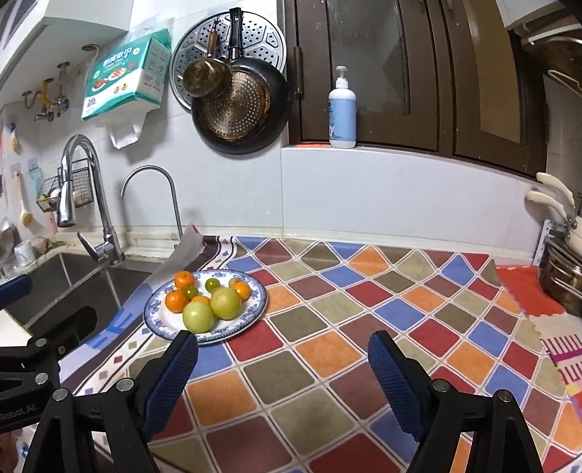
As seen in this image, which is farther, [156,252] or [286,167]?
[156,252]

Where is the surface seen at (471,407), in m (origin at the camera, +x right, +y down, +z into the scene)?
(0.060, 0.053, 0.052)

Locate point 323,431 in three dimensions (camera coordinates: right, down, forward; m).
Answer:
(0.036, 0.198, 0.202)

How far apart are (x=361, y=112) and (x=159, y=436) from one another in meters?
0.69

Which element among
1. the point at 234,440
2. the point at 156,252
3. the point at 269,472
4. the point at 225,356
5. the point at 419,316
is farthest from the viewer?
the point at 156,252

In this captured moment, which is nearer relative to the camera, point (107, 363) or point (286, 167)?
point (107, 363)

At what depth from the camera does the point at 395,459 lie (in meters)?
0.16

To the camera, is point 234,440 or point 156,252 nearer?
point 234,440

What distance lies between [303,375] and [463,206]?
50.6cm

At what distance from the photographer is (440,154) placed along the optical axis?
1.712ft

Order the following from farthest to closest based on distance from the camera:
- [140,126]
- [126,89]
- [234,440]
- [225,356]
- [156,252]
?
[156,252] > [140,126] > [126,89] > [225,356] > [234,440]

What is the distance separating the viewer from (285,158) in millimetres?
537

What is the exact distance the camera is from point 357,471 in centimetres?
15.4

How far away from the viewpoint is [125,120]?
1.591 ft

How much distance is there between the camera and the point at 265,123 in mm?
479

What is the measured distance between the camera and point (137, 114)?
18.86 inches

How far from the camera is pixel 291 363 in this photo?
29.8 centimetres

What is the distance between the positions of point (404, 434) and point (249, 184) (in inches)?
21.74

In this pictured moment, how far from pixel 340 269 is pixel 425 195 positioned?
0.26m

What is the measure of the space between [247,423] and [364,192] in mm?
481

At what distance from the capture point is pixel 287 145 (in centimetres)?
56.1

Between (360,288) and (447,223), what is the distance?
0.902 ft

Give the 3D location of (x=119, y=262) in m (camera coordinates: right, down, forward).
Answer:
(-0.505, 0.064, 0.624)
